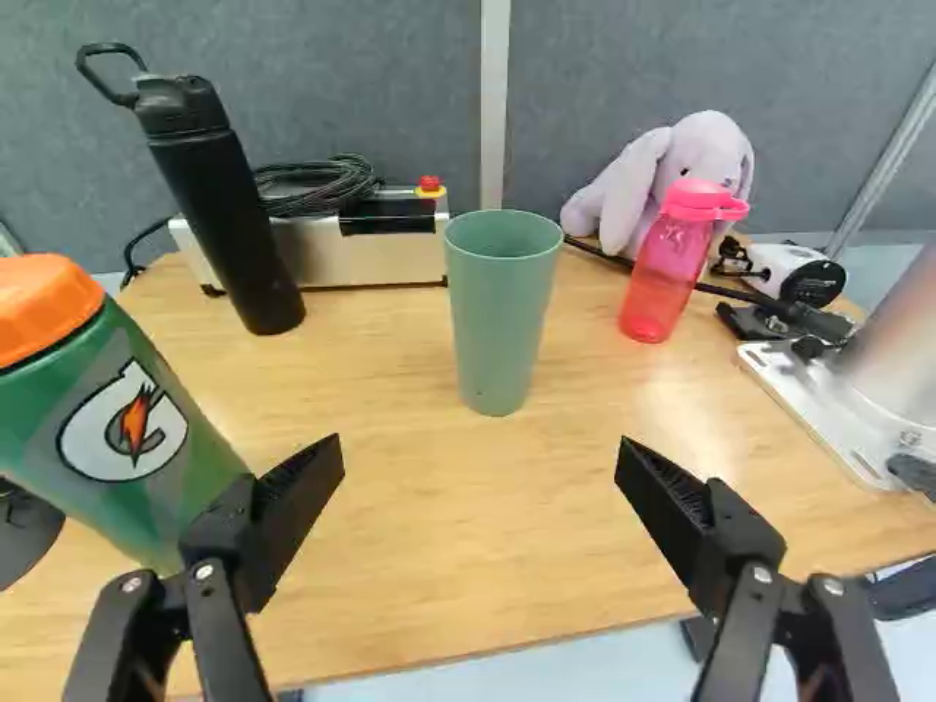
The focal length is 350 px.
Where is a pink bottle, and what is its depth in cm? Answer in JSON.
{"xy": [673, 269], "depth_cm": 36.7}
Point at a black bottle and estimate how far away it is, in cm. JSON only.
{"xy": [221, 220], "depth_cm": 34.4}
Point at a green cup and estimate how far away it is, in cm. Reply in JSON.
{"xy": [502, 316], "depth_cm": 25.8}
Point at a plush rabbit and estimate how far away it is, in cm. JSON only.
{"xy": [686, 154], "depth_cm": 43.1}
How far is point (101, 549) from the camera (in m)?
0.246
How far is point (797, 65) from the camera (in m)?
0.583
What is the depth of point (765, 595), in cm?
9.5
